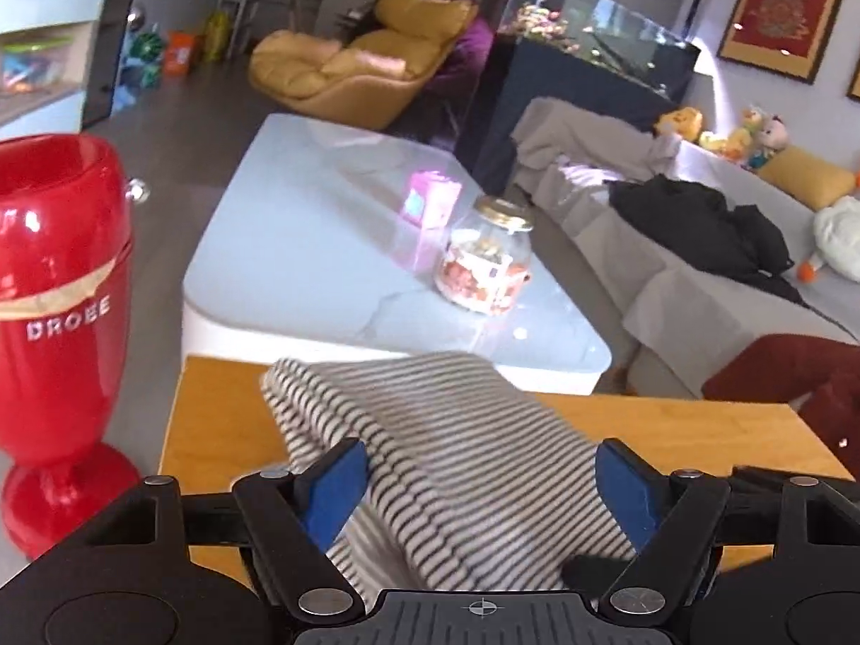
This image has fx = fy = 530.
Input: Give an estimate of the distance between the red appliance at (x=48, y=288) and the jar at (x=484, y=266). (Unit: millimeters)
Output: 522 millimeters
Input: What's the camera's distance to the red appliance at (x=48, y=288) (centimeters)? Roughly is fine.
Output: 34 centimeters
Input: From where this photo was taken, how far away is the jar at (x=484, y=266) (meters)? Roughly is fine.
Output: 0.70 meters
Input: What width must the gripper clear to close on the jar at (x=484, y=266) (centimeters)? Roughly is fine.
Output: 12 centimeters
